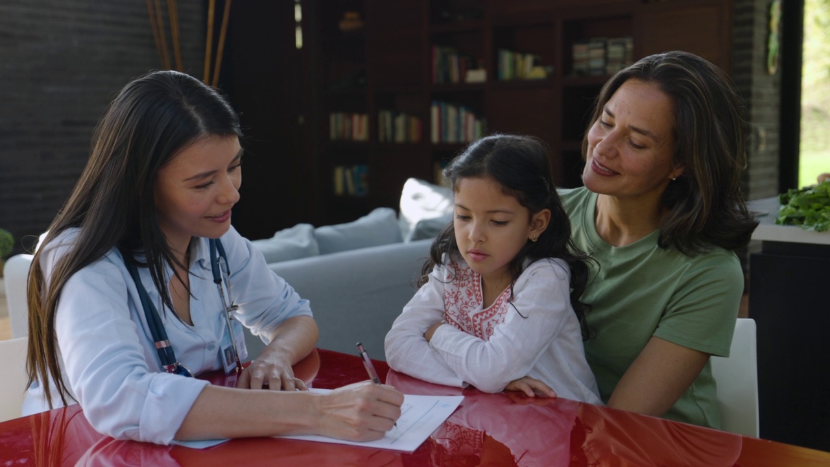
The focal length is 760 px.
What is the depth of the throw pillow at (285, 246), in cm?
305.1
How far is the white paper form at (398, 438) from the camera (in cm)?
118.8
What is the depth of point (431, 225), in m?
3.527
